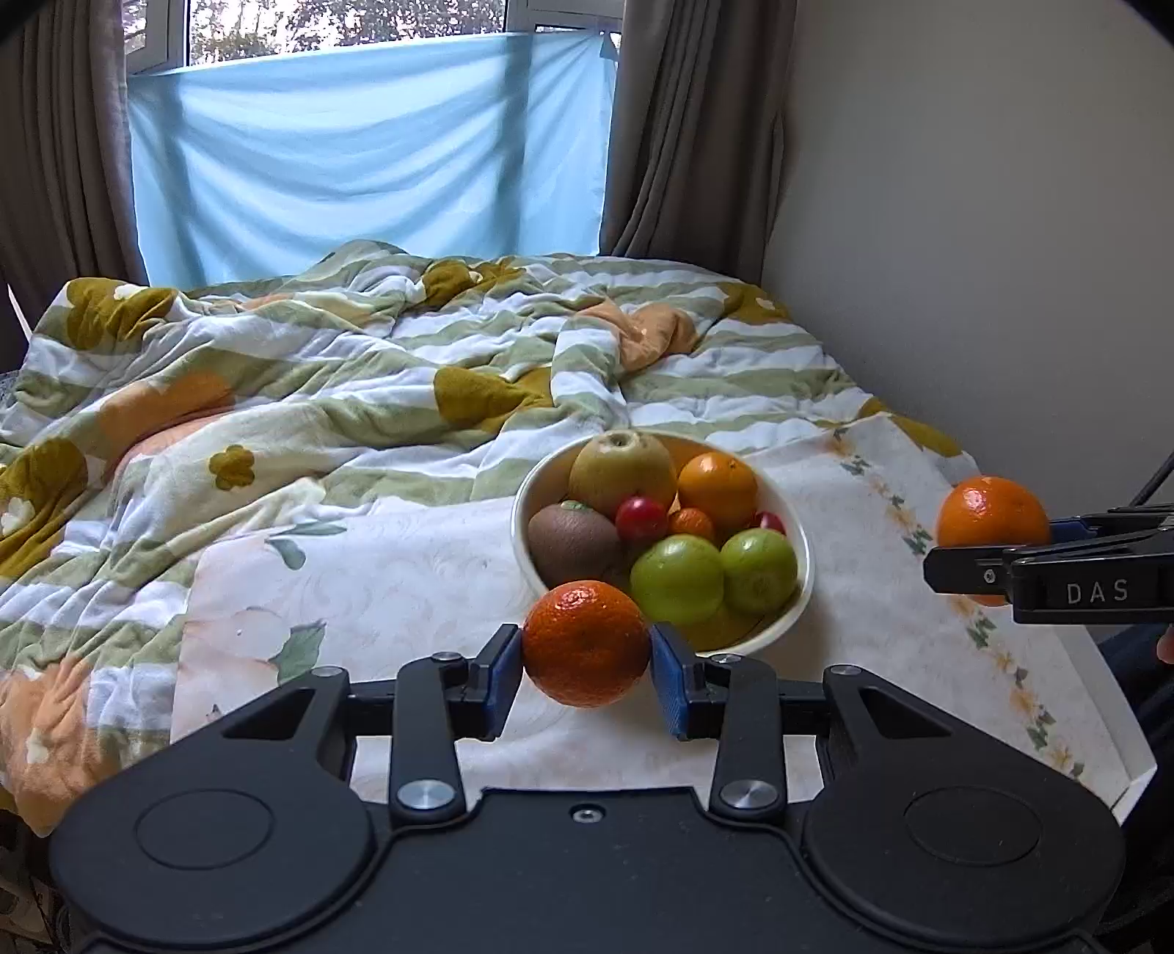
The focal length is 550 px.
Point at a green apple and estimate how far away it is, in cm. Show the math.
Location: (679, 584)
Edges: (630, 580), (723, 580)
Size in the image = 723 - 630 = 93 px
Actual size ≈ 5.3 cm
Depth = focal length × actual size / size in the image = 550 × 5.3 / 93 = 31.3 cm
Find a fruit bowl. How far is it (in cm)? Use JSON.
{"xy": [544, 485], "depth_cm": 37.1}
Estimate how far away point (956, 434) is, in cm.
88.3
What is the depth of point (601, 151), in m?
1.294
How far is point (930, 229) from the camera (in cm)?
81.2
